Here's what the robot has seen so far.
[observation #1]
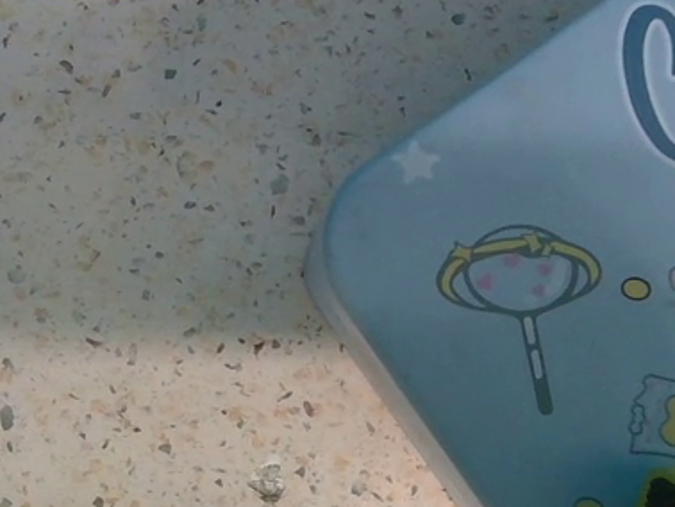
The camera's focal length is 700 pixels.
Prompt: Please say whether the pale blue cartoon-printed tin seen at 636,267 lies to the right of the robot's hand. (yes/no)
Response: yes

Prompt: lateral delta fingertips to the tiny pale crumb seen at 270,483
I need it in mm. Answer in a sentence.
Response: Centering the tool tip on the tiny pale crumb seen at 270,483 calls for a sideways translation of 4 millimeters left.

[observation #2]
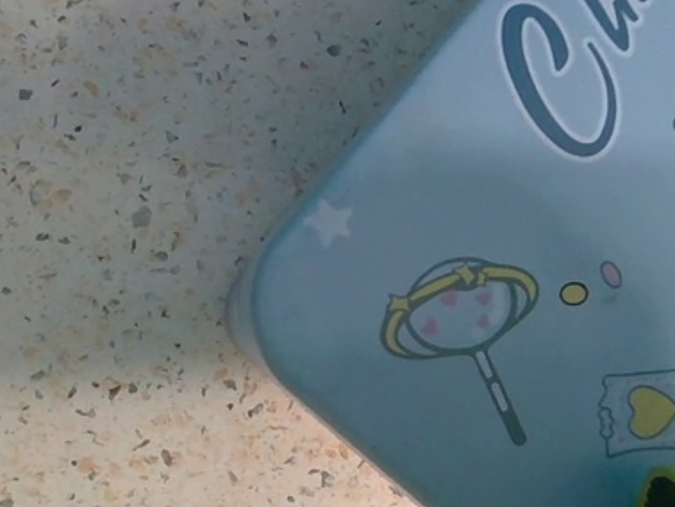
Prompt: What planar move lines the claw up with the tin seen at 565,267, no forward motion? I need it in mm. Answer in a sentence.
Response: Lining the jaws up with the tin seen at 565,267 requires a translation of 37 millimeters right and 28 millimeters up.

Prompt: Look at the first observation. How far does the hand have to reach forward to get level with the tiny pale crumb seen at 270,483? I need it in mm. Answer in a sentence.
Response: The remaining forward travel before the fingers are even with the tiny pale crumb seen at 270,483 is 54 millimeters.

